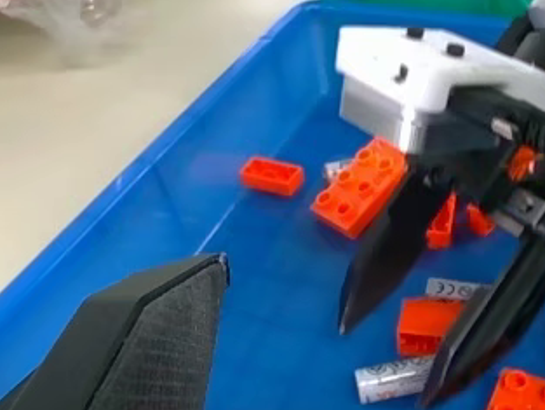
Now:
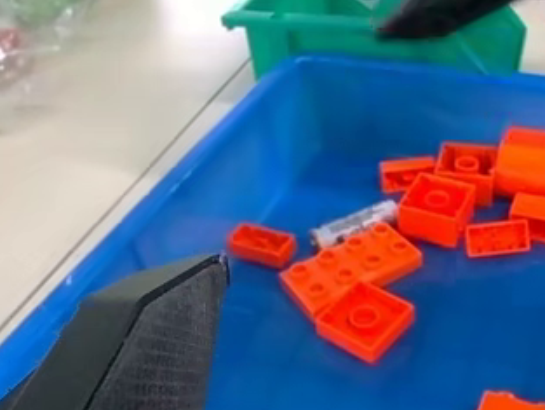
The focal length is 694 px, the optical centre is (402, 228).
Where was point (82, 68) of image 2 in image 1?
[162, 10]
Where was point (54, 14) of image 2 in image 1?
out of view
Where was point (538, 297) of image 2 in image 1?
hidden
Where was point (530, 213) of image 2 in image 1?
hidden
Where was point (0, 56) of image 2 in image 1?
out of view
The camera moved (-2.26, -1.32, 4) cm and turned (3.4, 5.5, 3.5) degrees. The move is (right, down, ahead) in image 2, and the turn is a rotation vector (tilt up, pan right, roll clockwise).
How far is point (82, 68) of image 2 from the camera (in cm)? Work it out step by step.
In image 1: (162, 10)
Lens distortion: small
Without the rotation = (162, 10) rotated by (-3.4, -5.5, -3.5) degrees = (77, 64)
Disparity in x = 77 - 82 = -5 px, too small to triangulate
Depth by eye ~ 56.2 cm
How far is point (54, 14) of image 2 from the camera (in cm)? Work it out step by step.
In image 1: out of view, so can't triangulate
Depth by eye ~ 55.0 cm
